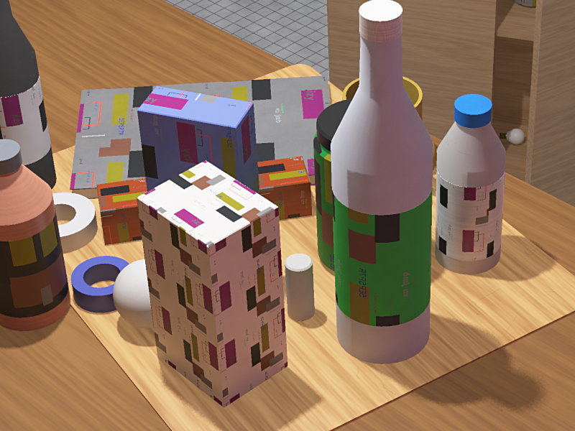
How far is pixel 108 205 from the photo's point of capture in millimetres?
1325

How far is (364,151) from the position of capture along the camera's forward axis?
3.576 feet

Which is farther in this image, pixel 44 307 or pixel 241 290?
pixel 44 307

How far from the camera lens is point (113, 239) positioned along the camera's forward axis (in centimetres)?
133.9

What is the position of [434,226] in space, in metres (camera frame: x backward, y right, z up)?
(-1.342, 0.131, -0.010)

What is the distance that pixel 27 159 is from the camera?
4.505 feet

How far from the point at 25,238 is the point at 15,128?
0.183 m

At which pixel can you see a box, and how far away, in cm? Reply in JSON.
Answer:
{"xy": [215, 281], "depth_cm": 109.6}

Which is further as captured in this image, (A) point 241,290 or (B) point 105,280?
(B) point 105,280

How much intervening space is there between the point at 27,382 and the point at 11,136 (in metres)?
0.255

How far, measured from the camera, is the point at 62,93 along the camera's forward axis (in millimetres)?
1547

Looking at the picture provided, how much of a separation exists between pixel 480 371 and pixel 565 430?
8.8cm

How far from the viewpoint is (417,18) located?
96.67 inches

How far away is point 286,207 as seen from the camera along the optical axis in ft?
4.435

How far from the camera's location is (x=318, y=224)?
1281mm

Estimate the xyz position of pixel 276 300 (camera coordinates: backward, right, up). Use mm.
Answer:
(-1157, -9, -65)

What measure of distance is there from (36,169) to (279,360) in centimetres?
33.3

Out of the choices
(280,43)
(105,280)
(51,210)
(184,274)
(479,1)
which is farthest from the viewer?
(280,43)
